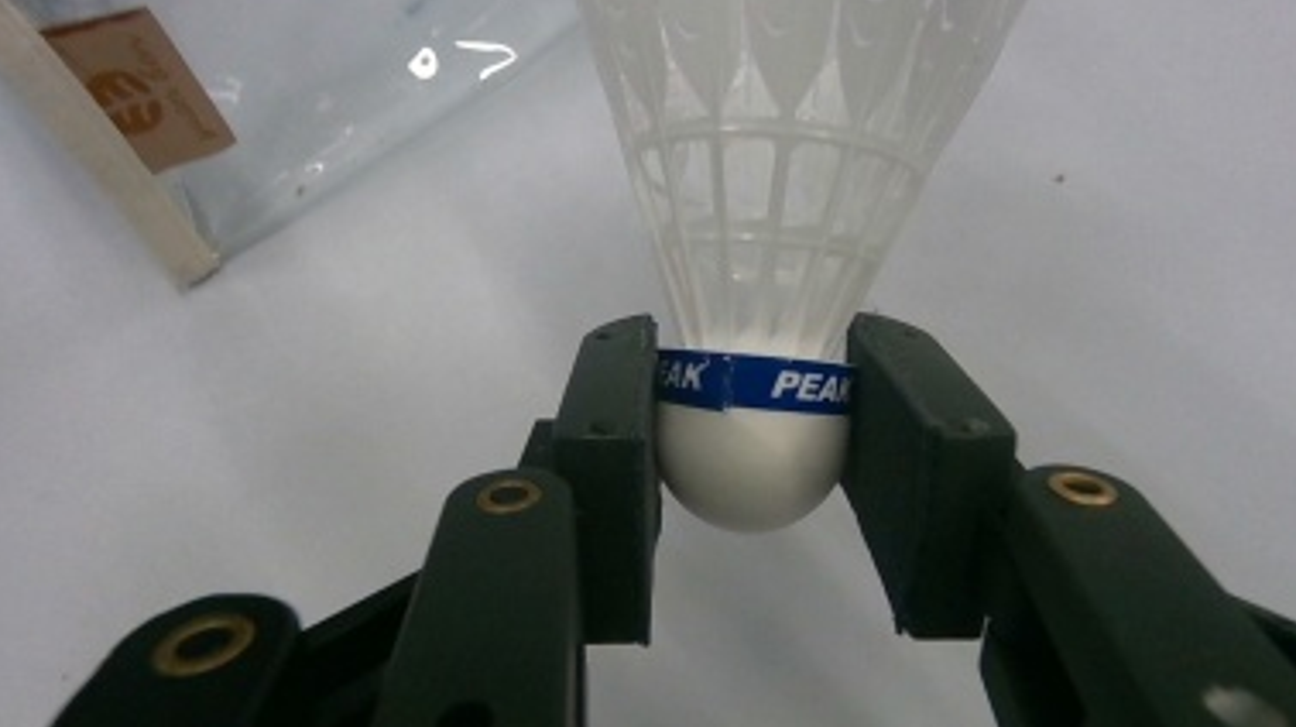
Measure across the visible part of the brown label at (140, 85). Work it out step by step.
Actual size: about 1.8 cm
Endpoints: (105, 112), (179, 57)
Size in the image = sqrt((179 - 105)^2 + (112 - 57)^2) = 92 px
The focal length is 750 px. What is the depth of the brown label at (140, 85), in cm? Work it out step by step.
Distance from the camera = focal length * actual size / size in the image = 750 * 1.8 / 92 = 14.7 cm
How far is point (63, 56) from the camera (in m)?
0.13
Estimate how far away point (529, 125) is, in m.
0.18
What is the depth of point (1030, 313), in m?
0.16
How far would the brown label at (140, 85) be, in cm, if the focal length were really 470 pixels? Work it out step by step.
Distance from the camera = focal length * actual size / size in the image = 470 * 1.8 / 92 = 9.2 cm
